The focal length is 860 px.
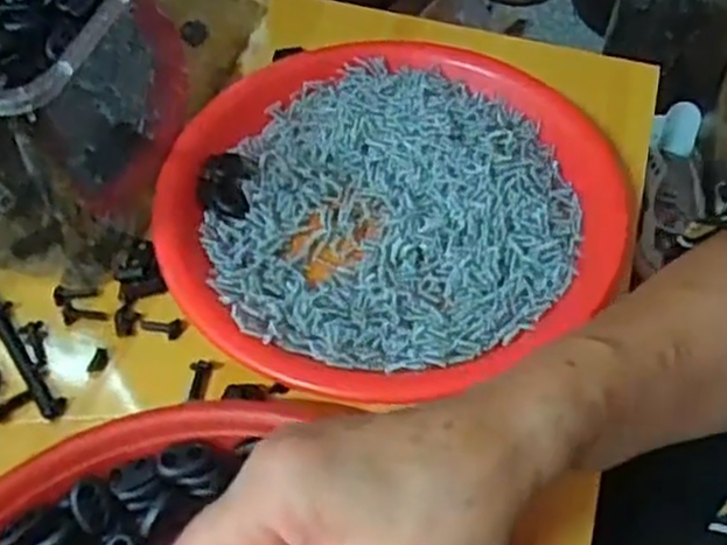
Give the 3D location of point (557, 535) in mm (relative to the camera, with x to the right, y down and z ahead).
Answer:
(76, 102, 344)

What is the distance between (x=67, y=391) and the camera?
0.400 m

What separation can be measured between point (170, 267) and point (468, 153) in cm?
15.6

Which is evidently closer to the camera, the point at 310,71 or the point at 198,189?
the point at 198,189

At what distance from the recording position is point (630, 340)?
291 millimetres

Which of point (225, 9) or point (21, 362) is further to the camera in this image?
point (225, 9)

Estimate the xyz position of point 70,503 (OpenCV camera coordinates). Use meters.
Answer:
(-0.111, 0.087, 0.348)

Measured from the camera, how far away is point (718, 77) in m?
1.216

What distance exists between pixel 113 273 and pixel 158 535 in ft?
0.443

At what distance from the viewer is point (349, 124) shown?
46.3 cm

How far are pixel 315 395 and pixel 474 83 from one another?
0.220 meters

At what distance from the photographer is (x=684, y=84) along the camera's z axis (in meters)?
1.222

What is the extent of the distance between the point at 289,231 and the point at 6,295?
0.447 ft

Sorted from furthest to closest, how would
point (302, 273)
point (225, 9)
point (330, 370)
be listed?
point (225, 9) > point (302, 273) > point (330, 370)

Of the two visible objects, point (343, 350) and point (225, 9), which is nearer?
point (343, 350)

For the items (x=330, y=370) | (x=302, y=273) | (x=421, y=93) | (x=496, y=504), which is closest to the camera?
(x=496, y=504)

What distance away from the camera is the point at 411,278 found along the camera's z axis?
418mm

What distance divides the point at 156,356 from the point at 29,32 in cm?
18.9

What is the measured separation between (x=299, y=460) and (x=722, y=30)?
1141 millimetres

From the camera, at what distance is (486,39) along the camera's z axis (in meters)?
0.537

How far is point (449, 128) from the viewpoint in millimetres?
446

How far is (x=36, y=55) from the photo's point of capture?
45.1cm

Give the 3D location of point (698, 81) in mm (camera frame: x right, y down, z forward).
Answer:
(493, -281, 1215)
